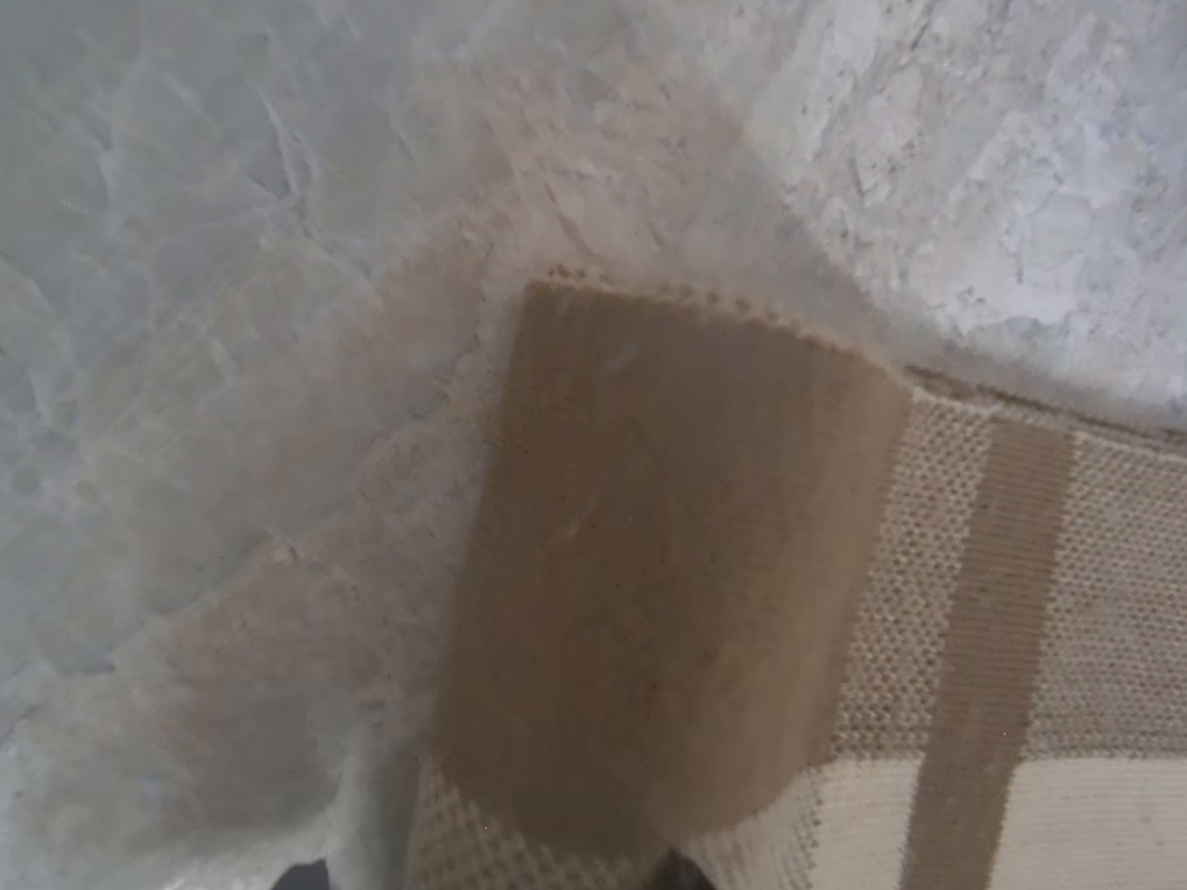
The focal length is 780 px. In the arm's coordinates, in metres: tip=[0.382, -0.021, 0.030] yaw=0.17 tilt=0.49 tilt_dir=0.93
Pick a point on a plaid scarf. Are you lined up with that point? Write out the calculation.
Plaid scarf: at (1107, 631)
Going straight down, the gripper lands at: (508, 878)
Gap right in the picture ~ 0.126 m
Gap up in the picture ~ 0.007 m
Picture right, in the arm's axes = (cos(yaw), sin(yaw)) = (cos(0.17), sin(0.17)) = (0.986, 0.169)
Picture up, in the arm's axes = (-sin(yaw), cos(yaw)) = (-0.169, 0.986)
Move = gap right * picture right + gap up * picture up = 0.126 * (0.986, 0.169) + 0.007 * (-0.169, 0.986) = (0.123, 0.028) m
New position = tip + move = (0.382, -0.021) + (0.123, 0.028) = (0.505, 0.007) m
Length of the move = sqrt(0.123**2 + 0.028**2) = 0.126 m
Lined up (within 0.02 m)? 0.126 >= 0.02, so no
